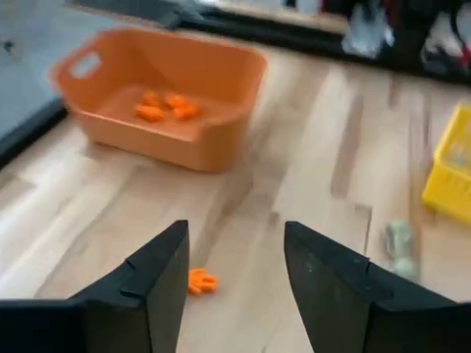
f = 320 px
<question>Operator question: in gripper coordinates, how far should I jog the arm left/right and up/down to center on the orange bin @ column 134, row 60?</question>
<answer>left: 10.6 cm and up: 6.0 cm</answer>
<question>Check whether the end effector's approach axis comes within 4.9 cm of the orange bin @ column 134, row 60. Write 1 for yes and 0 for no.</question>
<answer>0</answer>
